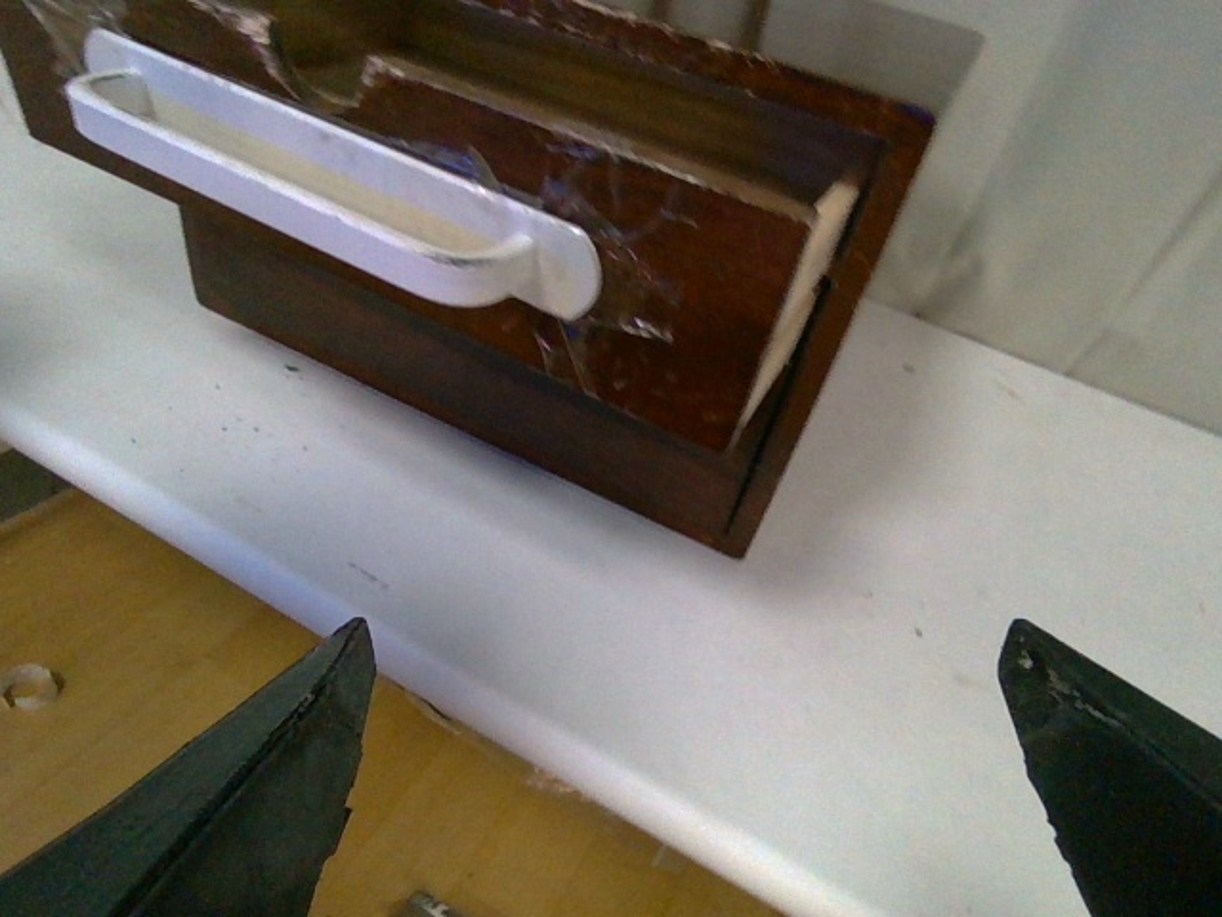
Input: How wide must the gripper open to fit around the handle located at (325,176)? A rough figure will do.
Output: About 4 centimeters.
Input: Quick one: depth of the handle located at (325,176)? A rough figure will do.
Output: About 24 centimeters.
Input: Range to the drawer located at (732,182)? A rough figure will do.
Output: About 20 centimeters.
